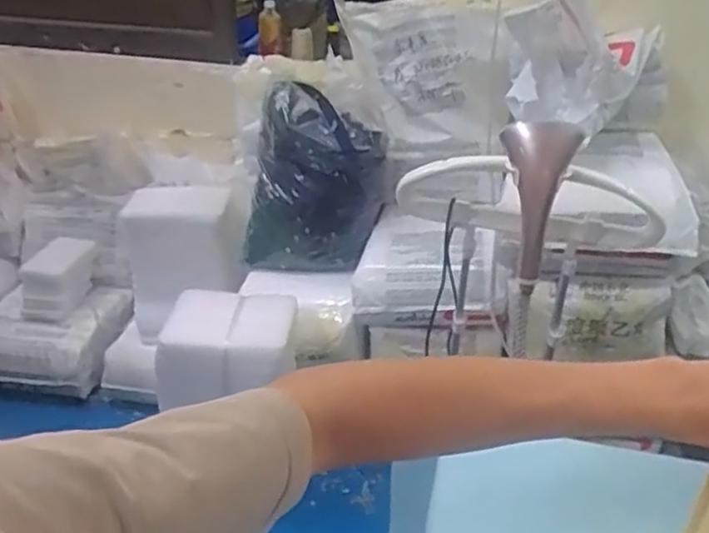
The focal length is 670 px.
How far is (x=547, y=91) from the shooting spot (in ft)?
4.672

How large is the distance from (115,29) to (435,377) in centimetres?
179.7

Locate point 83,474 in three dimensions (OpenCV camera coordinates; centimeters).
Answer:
(-11.8, 9.0, 28.9)

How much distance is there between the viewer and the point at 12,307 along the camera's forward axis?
2039 mm

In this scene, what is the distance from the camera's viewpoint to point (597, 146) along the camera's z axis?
5.014ft

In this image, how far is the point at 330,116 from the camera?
67.79 inches

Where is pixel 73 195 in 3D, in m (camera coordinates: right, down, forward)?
(-0.866, -0.219, 2.052)

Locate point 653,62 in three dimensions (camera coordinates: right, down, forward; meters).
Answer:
(0.660, -0.451, 1.469)

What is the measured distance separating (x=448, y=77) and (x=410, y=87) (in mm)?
104

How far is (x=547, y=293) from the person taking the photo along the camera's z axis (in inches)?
56.91

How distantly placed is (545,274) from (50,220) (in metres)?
1.575

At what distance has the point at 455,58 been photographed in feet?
5.368

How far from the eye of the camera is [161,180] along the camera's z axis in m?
1.904

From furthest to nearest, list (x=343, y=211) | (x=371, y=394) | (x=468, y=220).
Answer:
(x=343, y=211) → (x=468, y=220) → (x=371, y=394)

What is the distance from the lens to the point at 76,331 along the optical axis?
194.8 centimetres

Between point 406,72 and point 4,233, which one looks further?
point 4,233

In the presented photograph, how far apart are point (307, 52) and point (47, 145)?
0.837 m

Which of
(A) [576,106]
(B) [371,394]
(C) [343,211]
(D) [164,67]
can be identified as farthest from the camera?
(D) [164,67]

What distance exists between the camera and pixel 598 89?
138.3 cm

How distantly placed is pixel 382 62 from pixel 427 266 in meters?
0.569

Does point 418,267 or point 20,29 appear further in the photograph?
point 20,29

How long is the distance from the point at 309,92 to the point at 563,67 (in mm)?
618

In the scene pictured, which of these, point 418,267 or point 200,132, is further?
point 200,132
